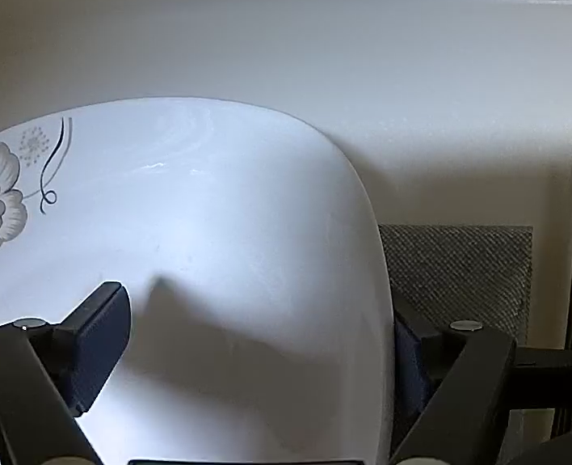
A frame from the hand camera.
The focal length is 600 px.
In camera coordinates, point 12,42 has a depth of 34.3 centimeters.
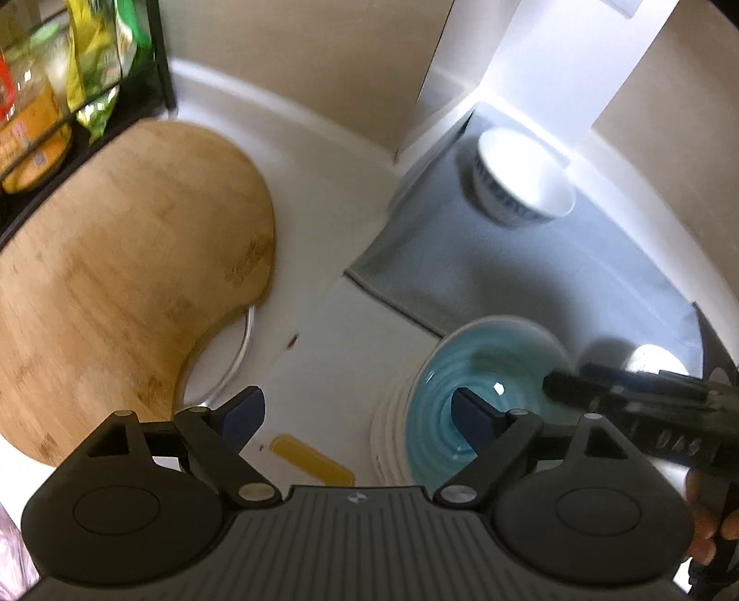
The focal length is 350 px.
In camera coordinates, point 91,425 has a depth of 18.0 centimeters.
